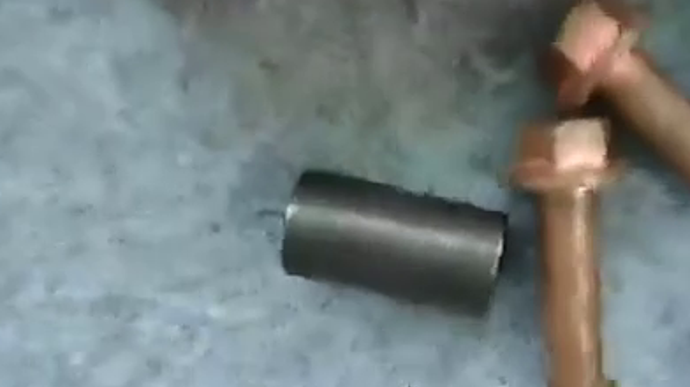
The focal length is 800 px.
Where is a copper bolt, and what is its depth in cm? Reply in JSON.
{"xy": [571, 331], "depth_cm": 12.5}
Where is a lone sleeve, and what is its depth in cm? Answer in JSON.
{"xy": [395, 240], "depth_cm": 11.7}
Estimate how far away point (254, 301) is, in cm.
13.2
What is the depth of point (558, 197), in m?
0.117
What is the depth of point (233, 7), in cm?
12.1
